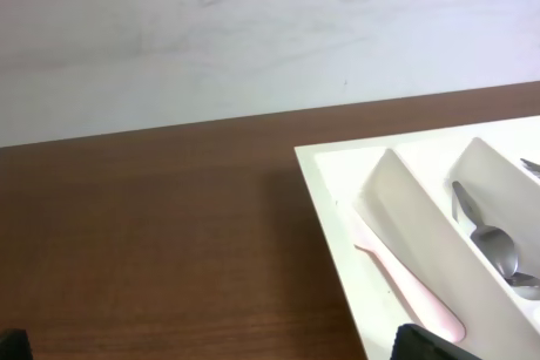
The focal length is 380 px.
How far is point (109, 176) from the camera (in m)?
0.512
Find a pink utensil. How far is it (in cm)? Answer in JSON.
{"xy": [433, 314], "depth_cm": 27.1}
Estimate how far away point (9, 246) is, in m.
0.416
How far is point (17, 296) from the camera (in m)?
0.352
